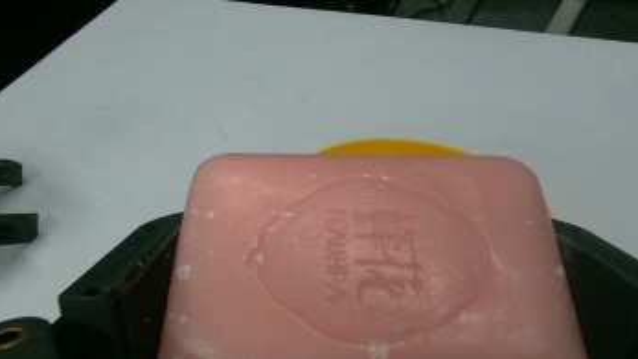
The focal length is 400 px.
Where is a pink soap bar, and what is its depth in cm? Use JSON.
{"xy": [370, 293], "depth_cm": 7.1}
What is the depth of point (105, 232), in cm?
29.9
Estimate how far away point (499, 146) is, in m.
0.262
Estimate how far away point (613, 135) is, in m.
0.247
